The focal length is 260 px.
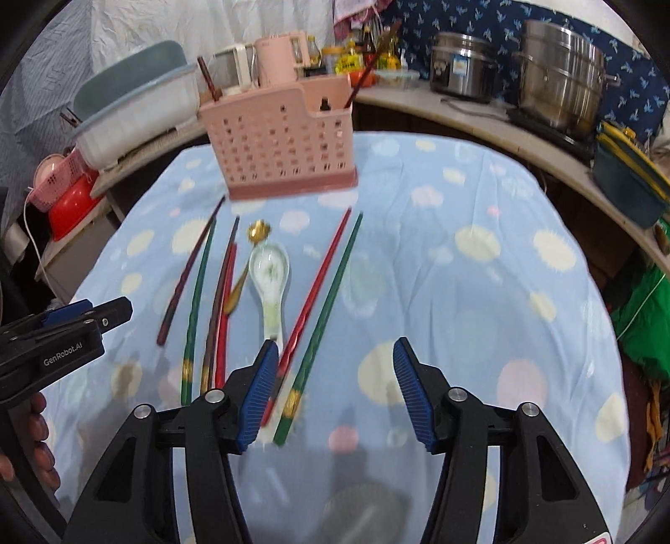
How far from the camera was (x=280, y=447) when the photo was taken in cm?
14.5

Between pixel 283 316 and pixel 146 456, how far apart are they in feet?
0.56

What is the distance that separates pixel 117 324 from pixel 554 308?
36.1 cm

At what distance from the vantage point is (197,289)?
0.24 metres

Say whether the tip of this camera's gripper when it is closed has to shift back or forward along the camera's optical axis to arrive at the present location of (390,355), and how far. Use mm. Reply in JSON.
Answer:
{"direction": "forward", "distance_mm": 53}

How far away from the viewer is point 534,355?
0.16 metres

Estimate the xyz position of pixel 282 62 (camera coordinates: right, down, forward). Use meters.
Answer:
(-0.191, -0.766, 0.648)

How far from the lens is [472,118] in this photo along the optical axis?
50.8 cm

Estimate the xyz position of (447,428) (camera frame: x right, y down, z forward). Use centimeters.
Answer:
(3.3, 4.4, 6.4)

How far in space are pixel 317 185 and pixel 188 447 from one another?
0.32 meters

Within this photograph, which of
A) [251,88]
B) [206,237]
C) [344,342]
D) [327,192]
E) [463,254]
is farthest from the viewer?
[251,88]

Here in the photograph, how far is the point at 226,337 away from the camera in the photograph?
20.2 cm

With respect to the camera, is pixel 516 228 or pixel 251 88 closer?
pixel 516 228

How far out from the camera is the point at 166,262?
0.27 meters

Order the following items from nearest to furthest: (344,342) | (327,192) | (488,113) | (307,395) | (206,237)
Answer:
1. (307,395)
2. (344,342)
3. (206,237)
4. (327,192)
5. (488,113)

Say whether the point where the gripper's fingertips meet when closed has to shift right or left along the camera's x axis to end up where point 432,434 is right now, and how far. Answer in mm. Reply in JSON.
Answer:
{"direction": "right", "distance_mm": 27}

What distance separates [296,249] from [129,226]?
13.25 inches

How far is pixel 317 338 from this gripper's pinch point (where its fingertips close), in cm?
6.7

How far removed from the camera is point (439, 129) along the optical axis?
561mm

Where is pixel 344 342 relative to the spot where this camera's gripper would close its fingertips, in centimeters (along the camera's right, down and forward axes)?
(0.5, 1.0, 6.4)

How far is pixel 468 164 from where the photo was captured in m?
0.34

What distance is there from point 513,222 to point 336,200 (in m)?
0.22

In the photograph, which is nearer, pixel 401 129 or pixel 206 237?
pixel 206 237

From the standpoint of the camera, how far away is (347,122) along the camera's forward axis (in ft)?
0.86

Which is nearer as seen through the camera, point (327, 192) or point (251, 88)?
point (327, 192)

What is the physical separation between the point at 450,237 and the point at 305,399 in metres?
0.20

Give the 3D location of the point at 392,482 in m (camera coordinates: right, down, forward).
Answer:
(0.035, 0.125, 0.124)
